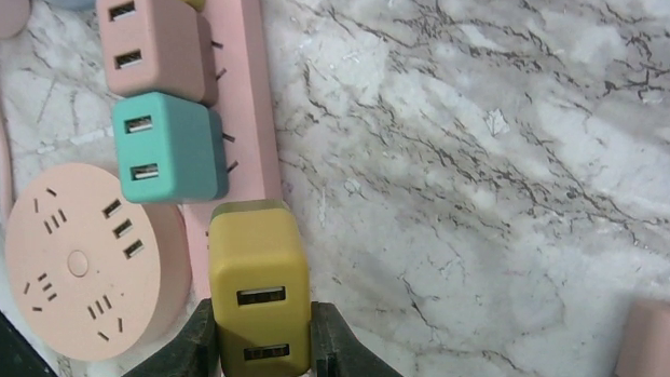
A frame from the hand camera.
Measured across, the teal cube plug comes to 46 mm.
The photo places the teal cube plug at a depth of 173 mm.
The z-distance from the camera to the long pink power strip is 207 mm.
